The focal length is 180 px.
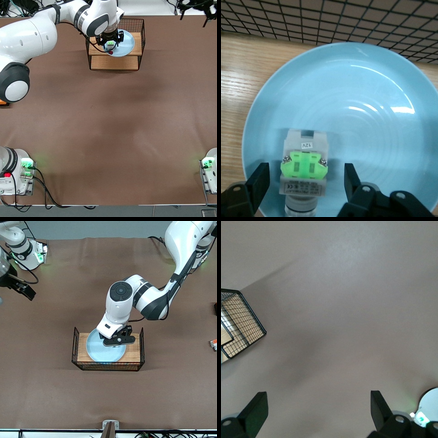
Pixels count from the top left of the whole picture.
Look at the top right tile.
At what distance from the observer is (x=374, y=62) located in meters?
0.157

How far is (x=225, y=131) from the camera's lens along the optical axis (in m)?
0.155

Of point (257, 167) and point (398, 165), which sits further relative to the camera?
point (398, 165)

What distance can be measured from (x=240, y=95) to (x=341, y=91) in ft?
0.304

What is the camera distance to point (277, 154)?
156mm

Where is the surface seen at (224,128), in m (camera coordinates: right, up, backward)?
(-0.098, -0.019, -0.155)

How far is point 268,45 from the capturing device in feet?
0.519

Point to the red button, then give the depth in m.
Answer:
(303, 169), 0.138 m

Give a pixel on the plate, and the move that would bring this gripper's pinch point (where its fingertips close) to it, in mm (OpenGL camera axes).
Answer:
[374, 117], offset (65, 55, -8)

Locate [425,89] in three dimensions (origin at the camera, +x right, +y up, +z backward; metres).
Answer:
(0.086, 0.017, -0.164)

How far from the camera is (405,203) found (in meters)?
0.099

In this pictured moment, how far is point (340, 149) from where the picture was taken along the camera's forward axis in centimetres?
16.8

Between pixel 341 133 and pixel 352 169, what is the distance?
0.036 meters

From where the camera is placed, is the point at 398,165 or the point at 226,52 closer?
the point at 226,52

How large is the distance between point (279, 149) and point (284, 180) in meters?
0.031

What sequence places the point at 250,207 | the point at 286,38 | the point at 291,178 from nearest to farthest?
the point at 250,207, the point at 291,178, the point at 286,38

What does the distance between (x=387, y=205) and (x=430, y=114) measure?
0.337 feet

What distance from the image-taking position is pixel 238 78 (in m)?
0.155

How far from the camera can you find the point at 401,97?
169 millimetres
